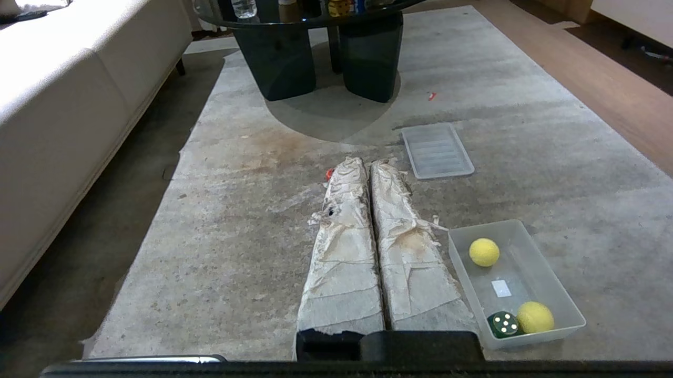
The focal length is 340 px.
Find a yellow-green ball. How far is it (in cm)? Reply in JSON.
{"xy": [485, 251], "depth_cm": 79.1}
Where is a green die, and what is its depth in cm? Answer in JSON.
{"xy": [503, 323], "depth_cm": 67.3}
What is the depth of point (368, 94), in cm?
144.8
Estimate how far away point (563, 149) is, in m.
1.101
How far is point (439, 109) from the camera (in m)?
1.345
